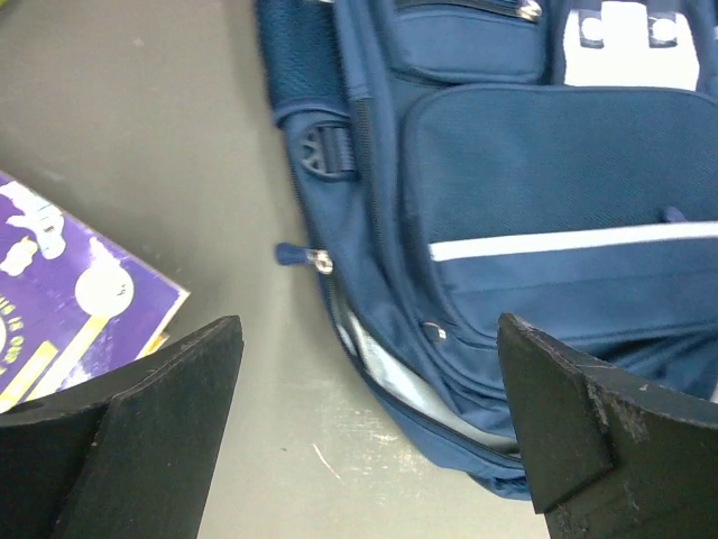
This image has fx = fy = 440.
Question: Tell me how far into the scene the bag @ (539, 180) sits, measured from the camera. In cm, please. Roughly is fine. Write numbers in words.
Answer: Twenty-five centimetres

Question: Between point (577, 482) and point (111, 317), which is further from where the shot was taken?
Answer: Point (111, 317)

Question: Which is closer to where the photo was taken from, point (213, 48) or point (166, 313)?
Answer: Point (166, 313)

Question: What is the distance between the camera and the purple book @ (67, 303), in cm? Roughly is fine. Write numbers in words.
Answer: Nineteen centimetres

Question: Is point (688, 511) nearer the camera than point (699, 154), or is it the reverse?
Answer: Point (688, 511)

Question: I want to know how far point (508, 143) is from the camera. In cm, please. Roughly is fine. Write numbers in words.
Answer: Twenty-five centimetres

